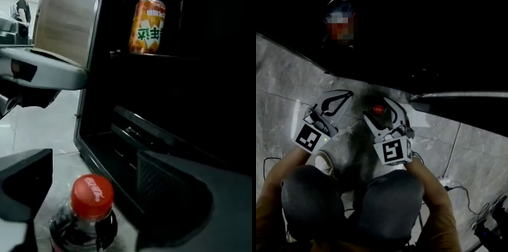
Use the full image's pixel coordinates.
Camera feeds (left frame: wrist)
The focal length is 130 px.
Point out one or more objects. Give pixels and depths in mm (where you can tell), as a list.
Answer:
- soda bottle (82, 224)
- open black fridge (209, 83)
- can (147, 26): 190 mm

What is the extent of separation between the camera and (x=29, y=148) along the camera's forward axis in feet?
0.936

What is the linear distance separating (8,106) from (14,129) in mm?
274

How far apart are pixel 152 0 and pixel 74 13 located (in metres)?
0.715

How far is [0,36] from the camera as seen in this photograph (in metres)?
0.075

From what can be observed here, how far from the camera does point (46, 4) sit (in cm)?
44.0

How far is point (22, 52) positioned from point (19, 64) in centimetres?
1.7

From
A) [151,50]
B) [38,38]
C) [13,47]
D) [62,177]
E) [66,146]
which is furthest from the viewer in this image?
[38,38]

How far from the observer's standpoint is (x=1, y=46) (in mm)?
75

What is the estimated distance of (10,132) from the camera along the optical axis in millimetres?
301

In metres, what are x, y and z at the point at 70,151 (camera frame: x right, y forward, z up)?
(-0.145, 0.337, -0.074)

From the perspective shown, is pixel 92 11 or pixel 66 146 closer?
pixel 66 146

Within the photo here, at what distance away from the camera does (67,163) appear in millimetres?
299

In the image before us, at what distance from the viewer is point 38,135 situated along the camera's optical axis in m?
0.344

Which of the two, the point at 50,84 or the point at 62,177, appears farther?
the point at 62,177

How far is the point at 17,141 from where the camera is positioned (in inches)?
11.33

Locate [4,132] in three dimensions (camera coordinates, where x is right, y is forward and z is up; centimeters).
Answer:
(-34.6, 28.8, -4.4)

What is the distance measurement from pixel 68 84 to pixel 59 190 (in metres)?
0.217
